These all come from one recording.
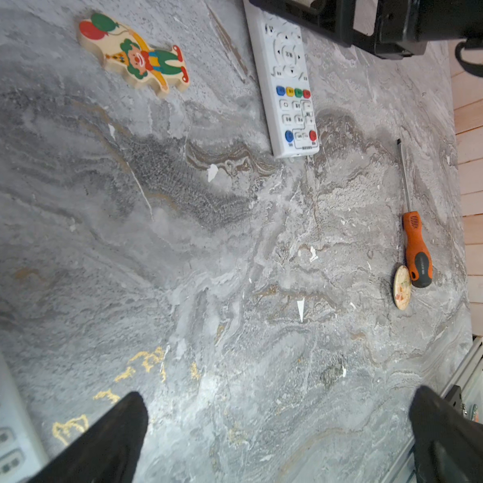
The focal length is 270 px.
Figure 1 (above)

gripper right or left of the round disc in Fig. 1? left
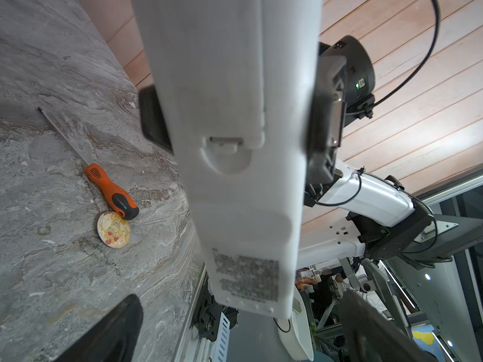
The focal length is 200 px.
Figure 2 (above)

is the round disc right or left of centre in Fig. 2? left
